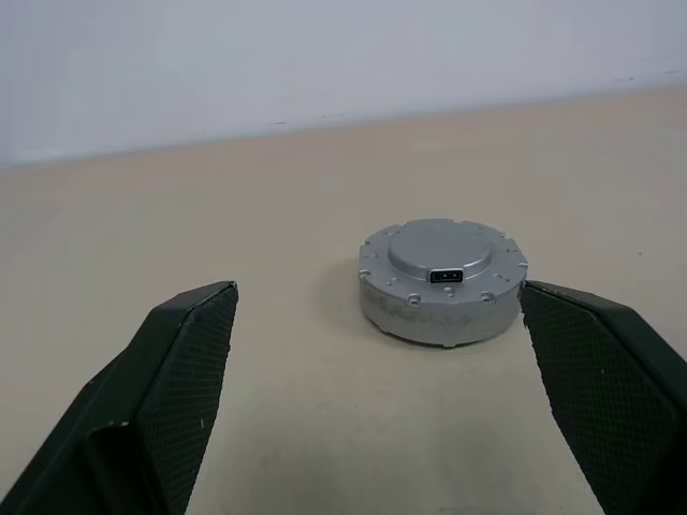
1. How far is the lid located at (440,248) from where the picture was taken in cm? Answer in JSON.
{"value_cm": 21.6}
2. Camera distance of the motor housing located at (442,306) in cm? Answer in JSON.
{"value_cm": 19.1}
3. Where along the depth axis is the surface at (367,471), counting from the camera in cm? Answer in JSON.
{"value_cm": 15.5}
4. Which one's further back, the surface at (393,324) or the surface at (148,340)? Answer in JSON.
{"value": "surface at (393,324)"}
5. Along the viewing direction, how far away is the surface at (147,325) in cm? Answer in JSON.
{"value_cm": 7.2}
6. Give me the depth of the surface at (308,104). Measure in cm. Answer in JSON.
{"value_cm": 55.9}
